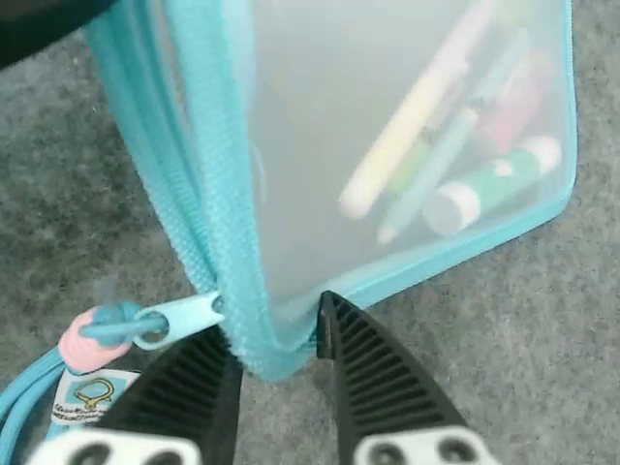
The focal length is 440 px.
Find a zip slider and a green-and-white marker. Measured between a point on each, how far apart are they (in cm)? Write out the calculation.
Zip slider: pixel (190, 315), depth ≈ 9.9 cm
Green-and-white marker: pixel (466, 199), depth ≈ 20.4 cm
Difference in the image plane ≈ 10.4 cm
Depth difference = 20.4 − 9.9 = 10.5 cm
Total distance = √(difference in the image plane² + depth difference²) = √(10.4² + 10.5²) = 14.8 cm
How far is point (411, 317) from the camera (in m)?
0.210
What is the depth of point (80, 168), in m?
0.169
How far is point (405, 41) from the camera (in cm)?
19.1
